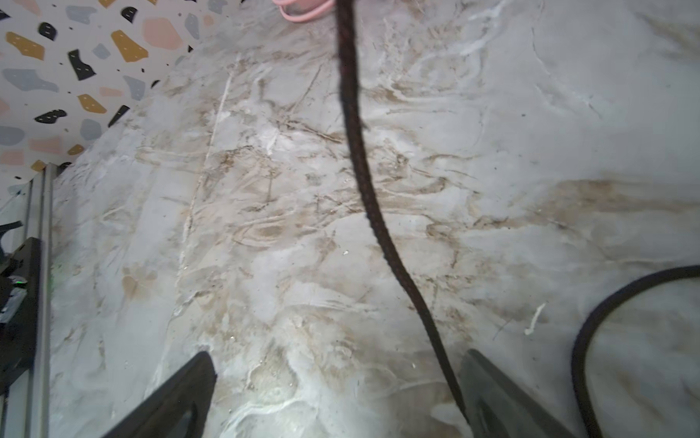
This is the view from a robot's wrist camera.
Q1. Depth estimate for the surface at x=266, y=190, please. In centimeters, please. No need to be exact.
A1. 24cm

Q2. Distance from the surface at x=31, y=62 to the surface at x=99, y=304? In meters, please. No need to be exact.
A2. 0.45m

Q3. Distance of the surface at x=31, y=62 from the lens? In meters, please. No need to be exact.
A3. 0.40m

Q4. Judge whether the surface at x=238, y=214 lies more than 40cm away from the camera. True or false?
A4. false

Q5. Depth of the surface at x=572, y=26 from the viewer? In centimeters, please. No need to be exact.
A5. 21cm

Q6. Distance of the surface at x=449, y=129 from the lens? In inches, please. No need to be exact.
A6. 8in

